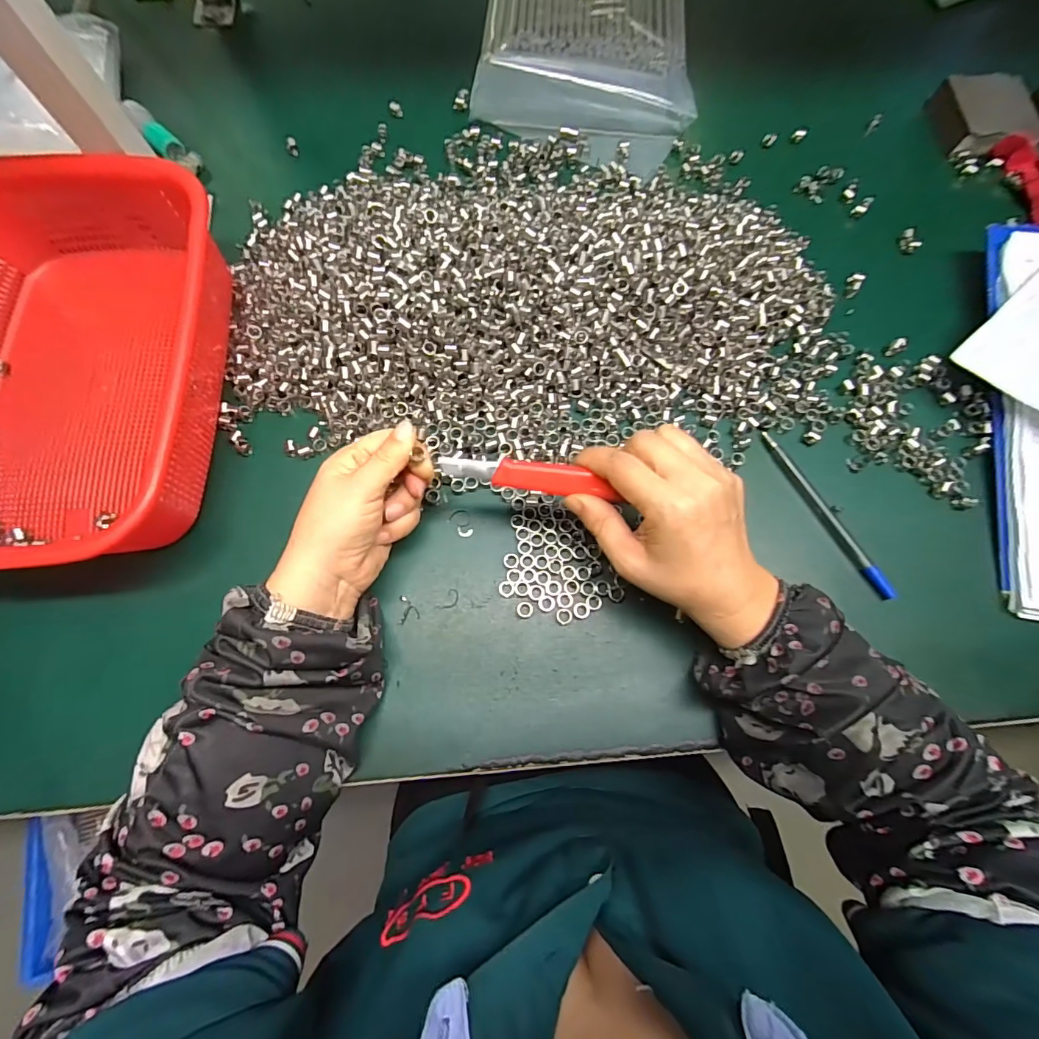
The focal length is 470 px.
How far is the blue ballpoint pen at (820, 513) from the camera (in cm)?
33.4
